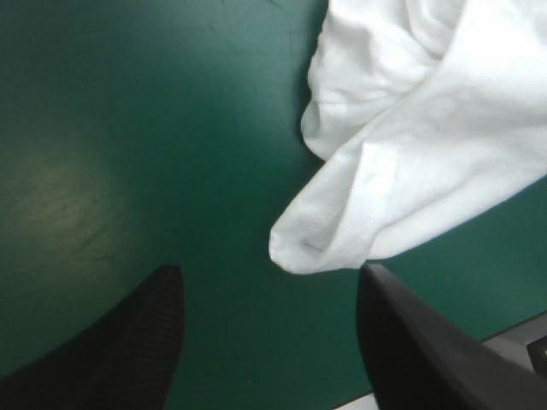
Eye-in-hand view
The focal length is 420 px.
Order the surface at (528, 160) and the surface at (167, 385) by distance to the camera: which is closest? surface at (167, 385)
